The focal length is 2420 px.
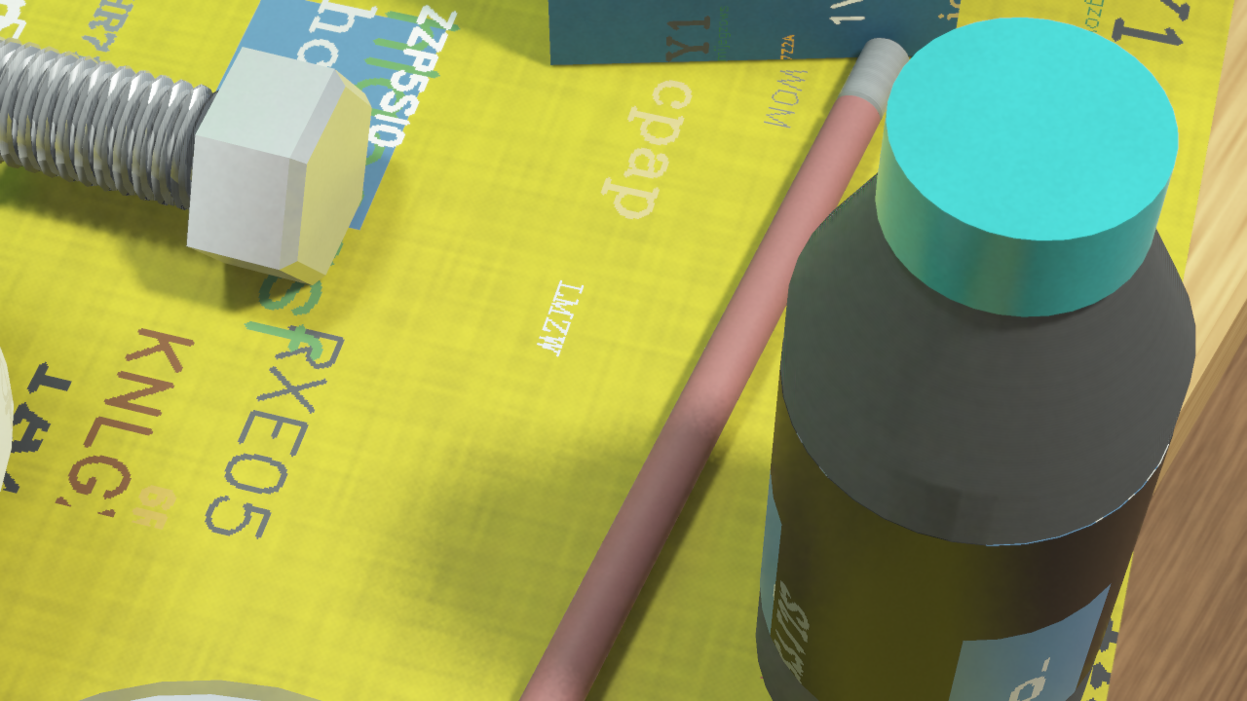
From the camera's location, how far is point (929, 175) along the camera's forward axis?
0.806ft

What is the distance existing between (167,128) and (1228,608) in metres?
0.78

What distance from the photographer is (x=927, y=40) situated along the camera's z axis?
400mm

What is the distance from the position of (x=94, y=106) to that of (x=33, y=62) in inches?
0.50

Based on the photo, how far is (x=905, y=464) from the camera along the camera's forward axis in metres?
0.27

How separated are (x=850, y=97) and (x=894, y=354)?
5.29 inches

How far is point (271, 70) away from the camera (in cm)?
36.1

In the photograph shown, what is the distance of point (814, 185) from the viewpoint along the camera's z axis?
1.241 feet

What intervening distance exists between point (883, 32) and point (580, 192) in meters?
0.06

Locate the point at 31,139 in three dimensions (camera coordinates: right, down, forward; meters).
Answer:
(-0.091, -0.032, 0.370)

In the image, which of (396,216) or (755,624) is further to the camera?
(396,216)

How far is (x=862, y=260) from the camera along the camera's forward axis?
26.4 centimetres

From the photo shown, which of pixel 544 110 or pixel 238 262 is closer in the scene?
pixel 238 262

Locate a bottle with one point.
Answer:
(977, 381)

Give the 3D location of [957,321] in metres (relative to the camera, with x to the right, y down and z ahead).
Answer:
(0.035, -0.003, 0.255)

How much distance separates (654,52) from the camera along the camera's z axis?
0.40 metres

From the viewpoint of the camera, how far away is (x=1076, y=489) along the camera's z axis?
26.6 centimetres

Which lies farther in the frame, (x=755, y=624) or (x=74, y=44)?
(x=74, y=44)
